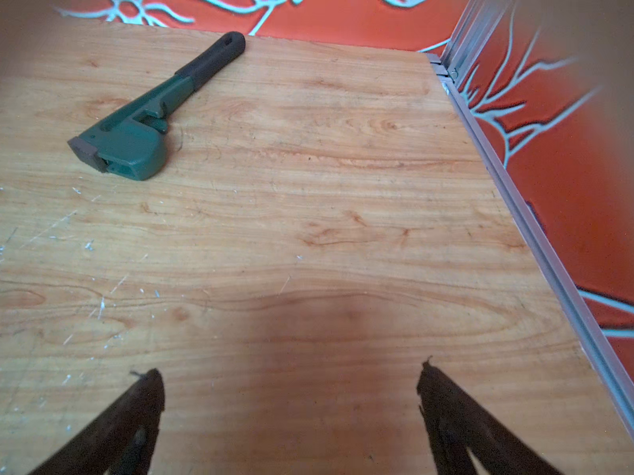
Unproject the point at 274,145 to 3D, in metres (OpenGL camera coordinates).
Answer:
(-0.040, 0.080, -0.243)

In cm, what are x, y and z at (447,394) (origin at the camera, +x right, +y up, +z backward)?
(3.9, -4.4, -8.6)

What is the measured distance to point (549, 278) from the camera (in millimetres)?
252

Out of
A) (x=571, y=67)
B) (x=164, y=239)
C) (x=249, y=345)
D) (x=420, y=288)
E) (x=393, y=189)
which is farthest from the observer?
(x=571, y=67)

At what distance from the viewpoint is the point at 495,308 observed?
202mm

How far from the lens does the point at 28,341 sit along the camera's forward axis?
131mm

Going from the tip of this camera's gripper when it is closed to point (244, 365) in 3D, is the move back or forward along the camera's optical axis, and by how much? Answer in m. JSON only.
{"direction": "forward", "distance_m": 0.054}

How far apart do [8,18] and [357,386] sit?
0.53 metres

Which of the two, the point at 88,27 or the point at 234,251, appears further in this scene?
the point at 88,27

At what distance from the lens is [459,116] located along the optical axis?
1.082ft

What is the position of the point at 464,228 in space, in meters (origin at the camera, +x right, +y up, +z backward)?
(0.122, 0.007, -0.235)

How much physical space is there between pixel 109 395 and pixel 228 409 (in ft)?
0.20

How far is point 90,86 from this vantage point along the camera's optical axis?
0.24m

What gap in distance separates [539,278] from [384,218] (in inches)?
5.02

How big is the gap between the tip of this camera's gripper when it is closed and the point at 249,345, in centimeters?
6.8

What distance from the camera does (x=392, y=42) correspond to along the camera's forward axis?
0.41 metres

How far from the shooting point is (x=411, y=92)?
33.4cm

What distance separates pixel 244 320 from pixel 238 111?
194 mm

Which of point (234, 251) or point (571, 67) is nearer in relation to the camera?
point (234, 251)

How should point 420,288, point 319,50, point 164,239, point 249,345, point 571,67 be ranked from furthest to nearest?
point 319,50 > point 571,67 > point 420,288 > point 164,239 > point 249,345

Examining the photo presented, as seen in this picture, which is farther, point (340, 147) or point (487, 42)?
point (487, 42)

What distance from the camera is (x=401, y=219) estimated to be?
0.23 metres

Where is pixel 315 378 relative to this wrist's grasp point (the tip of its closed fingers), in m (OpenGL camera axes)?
(0.007, -0.027, -0.059)

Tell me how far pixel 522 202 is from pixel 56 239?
1.420 feet

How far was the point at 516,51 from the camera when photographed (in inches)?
13.32

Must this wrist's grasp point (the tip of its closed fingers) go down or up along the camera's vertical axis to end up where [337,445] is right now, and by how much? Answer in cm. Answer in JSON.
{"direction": "down", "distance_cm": 5.2}

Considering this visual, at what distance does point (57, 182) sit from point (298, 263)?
0.625 feet
